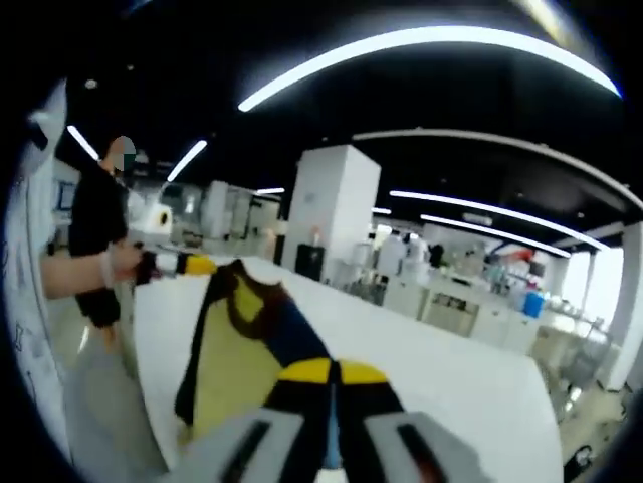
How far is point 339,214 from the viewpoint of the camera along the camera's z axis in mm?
3048

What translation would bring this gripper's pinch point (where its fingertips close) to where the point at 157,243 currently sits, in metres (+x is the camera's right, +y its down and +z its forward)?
(-0.296, -0.084, 0.133)

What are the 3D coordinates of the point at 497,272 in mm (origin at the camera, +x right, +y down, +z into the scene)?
(4688, 328, 4533)

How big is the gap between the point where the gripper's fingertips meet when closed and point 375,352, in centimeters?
64.3

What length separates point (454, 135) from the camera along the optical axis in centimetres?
202.5

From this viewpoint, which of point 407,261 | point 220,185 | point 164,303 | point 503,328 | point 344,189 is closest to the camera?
point 164,303

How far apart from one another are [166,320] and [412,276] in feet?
8.100

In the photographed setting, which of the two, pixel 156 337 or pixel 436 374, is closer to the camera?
pixel 156 337

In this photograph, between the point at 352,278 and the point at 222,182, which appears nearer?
the point at 352,278

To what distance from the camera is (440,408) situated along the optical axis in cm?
40.4

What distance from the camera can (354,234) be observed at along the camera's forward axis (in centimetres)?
339.1

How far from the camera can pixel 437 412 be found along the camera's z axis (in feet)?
1.278

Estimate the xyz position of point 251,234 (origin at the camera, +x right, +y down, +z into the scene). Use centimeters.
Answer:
(-238.6, -77.4, 607.1)

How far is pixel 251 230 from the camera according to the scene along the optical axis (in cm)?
610.5

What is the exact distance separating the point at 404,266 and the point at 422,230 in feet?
13.749

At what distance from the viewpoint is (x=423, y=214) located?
608.4cm

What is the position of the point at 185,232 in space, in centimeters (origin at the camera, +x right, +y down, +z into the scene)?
(-376.5, -71.6, 451.9)

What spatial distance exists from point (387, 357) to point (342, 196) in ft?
8.752

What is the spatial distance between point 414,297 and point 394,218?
15.537 ft

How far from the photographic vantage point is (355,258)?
294.2cm

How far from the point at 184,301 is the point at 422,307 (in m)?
3.009

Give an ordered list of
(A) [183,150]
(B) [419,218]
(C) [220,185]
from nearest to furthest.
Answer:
(A) [183,150] → (C) [220,185] → (B) [419,218]

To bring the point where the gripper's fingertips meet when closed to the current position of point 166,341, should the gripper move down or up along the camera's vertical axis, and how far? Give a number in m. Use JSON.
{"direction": "down", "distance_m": 0.182}

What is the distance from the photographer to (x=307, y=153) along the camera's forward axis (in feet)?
11.041

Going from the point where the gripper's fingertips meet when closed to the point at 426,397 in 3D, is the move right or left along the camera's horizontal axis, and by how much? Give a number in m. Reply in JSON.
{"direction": "right", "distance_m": 0.256}

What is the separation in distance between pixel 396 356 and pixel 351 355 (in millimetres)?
171

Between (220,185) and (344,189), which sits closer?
(344,189)
